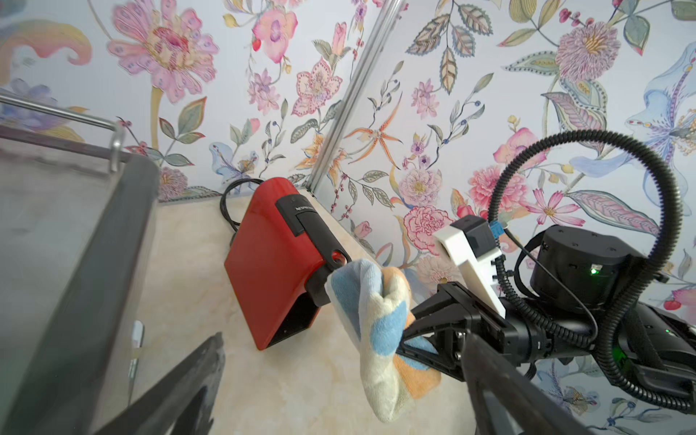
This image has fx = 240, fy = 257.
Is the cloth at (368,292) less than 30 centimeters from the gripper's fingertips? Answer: yes
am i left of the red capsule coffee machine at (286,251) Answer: no
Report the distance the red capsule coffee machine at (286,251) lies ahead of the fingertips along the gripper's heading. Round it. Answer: 9 inches
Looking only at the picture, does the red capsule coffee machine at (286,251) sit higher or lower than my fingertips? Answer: higher
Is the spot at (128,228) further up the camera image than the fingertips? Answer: yes
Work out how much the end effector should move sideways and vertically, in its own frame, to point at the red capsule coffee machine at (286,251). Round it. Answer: 3 inches left; 5 inches down
